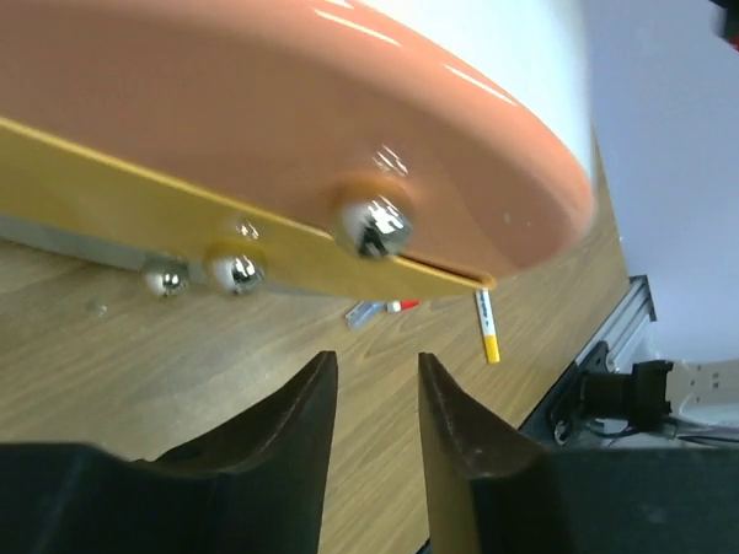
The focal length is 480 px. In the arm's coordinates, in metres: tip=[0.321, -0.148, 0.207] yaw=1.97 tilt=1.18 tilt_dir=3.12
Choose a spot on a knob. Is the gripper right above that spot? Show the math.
Knob: at (371, 227)
Where the gripper would land: (162, 362)
Offset right in the picture: about -0.023 m, after correcting for the viewing angle (in raw pixels, the point is right of the landing spot)
Offset up in the picture: about 0.033 m
Picture right, in the arm's axes = (cos(yaw), sin(yaw)) = (cos(1.97), sin(1.97)) = (-0.389, 0.921)
Picture up, in the arm's axes = (-sin(yaw), cos(yaw)) = (-0.921, -0.389)
Move = offset right * picture right + offset up * picture up = -0.023 * (-0.389, 0.921) + 0.033 * (-0.921, -0.389) = (-0.021, -0.034) m
Goal = tip + move = (0.321, -0.148) + (-0.021, -0.034) = (0.300, -0.182) m
Distance to move = sqrt((-0.021)^2 + (-0.034)^2) = 0.040 m
Lined up (within 0.02 m)? 0.040 >= 0.02, so no
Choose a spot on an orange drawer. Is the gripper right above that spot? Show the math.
Orange drawer: at (246, 111)
Where the gripper would land: (162, 362)
Offset right in the picture: about -0.061 m, after correcting for the viewing angle (in raw pixels, the point is right of the landing spot)
Offset up in the picture: about 0.048 m
Picture right, in the arm's axes = (cos(yaw), sin(yaw)) = (cos(1.97), sin(1.97)) = (-0.389, 0.921)
Picture up, in the arm's axes = (-sin(yaw), cos(yaw)) = (-0.921, -0.389)
Move = offset right * picture right + offset up * picture up = -0.061 * (-0.389, 0.921) + 0.048 * (-0.921, -0.389) = (-0.020, -0.075) m
Goal = tip + move = (0.321, -0.148) + (-0.020, -0.075) = (0.301, -0.223) m
Distance to move = sqrt((-0.020)^2 + (-0.075)^2) = 0.078 m
Lined up (within 0.02 m)? 0.078 >= 0.02, so no
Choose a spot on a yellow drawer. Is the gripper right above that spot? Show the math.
Yellow drawer: at (98, 166)
Where the gripper would land: (162, 362)
Offset right in the picture: about -0.076 m
Offset up in the picture: about 0.047 m
Picture right, in the arm's axes = (cos(yaw), sin(yaw)) = (cos(1.97), sin(1.97)) = (-0.389, 0.921)
Picture up, in the arm's axes = (-sin(yaw), cos(yaw)) = (-0.921, -0.389)
Move = offset right * picture right + offset up * picture up = -0.076 * (-0.389, 0.921) + 0.047 * (-0.921, -0.389) = (-0.014, -0.088) m
Goal = tip + move = (0.321, -0.148) + (-0.014, -0.088) = (0.307, -0.236) m
Distance to move = sqrt((-0.014)^2 + (-0.088)^2) = 0.089 m
Lined up (within 0.02 m)? 0.089 >= 0.02, so no
